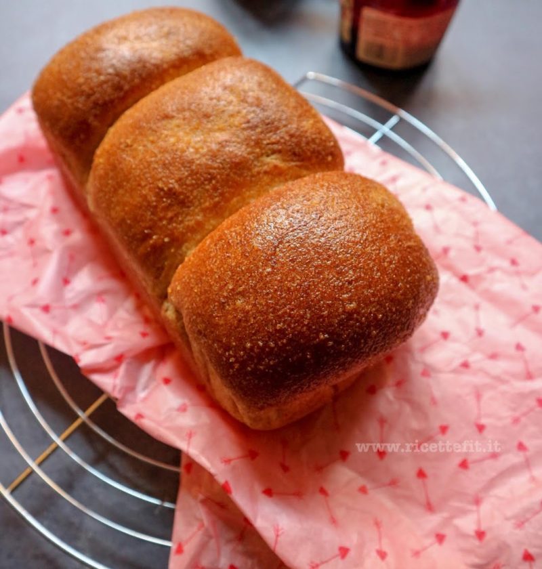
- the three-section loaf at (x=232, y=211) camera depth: 38.0 cm
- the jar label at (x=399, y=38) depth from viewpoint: 51.0 cm
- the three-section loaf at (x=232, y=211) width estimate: 11.1 cm
